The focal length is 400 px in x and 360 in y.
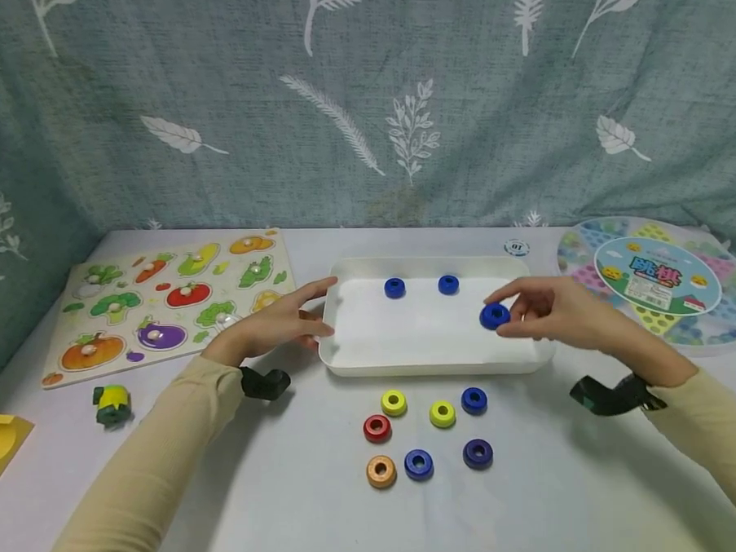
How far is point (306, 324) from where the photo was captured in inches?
17.34

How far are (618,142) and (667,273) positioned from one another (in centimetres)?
22.4

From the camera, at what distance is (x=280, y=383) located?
0.429 m

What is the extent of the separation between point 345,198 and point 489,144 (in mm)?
235

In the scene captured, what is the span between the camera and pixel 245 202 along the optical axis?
2.135 feet

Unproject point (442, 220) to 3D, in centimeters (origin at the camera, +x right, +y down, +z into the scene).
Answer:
(12.4, -10.2, 65.2)

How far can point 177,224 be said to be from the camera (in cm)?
68.3

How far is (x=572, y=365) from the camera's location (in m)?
0.452

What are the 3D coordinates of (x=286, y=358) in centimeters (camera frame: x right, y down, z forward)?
(-9.6, 10.8, 47.8)

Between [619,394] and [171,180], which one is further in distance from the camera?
[171,180]

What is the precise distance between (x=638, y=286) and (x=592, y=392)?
0.908 ft

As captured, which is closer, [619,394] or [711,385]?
[711,385]

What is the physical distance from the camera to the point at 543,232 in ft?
2.035

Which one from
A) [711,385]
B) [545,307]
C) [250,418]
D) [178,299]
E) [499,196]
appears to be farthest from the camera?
[499,196]

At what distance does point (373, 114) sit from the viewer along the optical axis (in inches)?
21.45

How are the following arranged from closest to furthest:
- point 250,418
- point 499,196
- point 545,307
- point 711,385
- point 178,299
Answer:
point 711,385, point 545,307, point 250,418, point 178,299, point 499,196

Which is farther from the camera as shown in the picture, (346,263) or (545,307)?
(346,263)

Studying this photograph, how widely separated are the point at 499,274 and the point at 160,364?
1.490 feet

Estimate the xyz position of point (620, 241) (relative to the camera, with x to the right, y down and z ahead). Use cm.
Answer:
(39.3, -6.1, 58.5)

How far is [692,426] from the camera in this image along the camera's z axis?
0.261 metres

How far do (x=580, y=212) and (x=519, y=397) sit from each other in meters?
0.387

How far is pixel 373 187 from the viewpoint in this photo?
62.0 cm

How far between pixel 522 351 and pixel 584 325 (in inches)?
6.71
